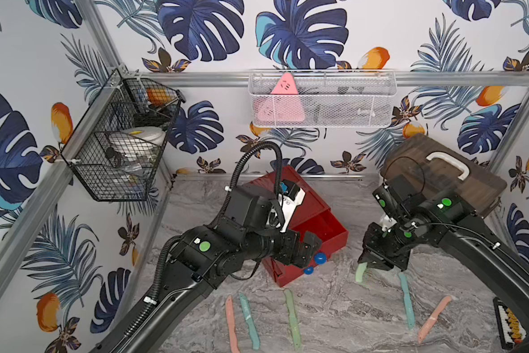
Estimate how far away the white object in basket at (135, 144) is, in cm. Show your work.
Actual size ≈ 12.9 cm
Edge pixels: (108, 144), (162, 144)
Size in pixels = 162 − 108 = 54 px
Focal length ≈ 330 px
Depth = focal length × actual size ÷ size in pixels = 330 × 12.9 ÷ 54 = 78.8 cm
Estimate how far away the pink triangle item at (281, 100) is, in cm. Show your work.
Actual size ≈ 11.6 cm
Edge pixels: (281, 78), (281, 122)
Size in pixels = 122 − 78 = 44 px
Depth = focal length × actual size ÷ size in pixels = 330 × 11.6 ÷ 44 = 87.0 cm
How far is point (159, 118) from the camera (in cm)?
92.3
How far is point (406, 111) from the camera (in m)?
1.067
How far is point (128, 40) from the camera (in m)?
0.881
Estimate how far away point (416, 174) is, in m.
0.968
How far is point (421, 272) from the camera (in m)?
0.992
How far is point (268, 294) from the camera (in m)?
0.950
